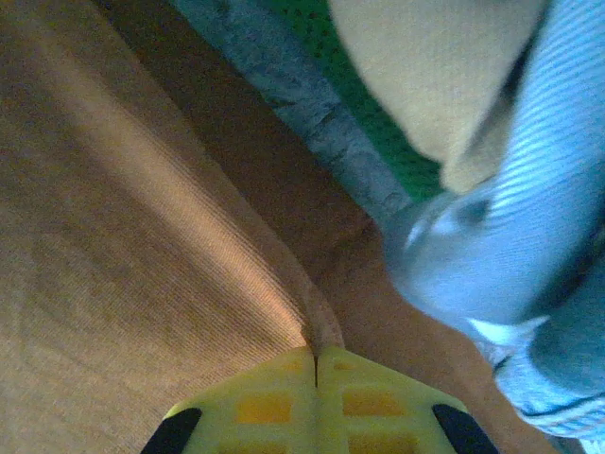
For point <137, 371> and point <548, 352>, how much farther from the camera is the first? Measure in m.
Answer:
0.053 meters
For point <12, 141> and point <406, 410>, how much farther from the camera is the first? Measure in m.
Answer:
0.067 meters
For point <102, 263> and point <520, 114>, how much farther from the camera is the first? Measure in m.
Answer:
0.077 meters
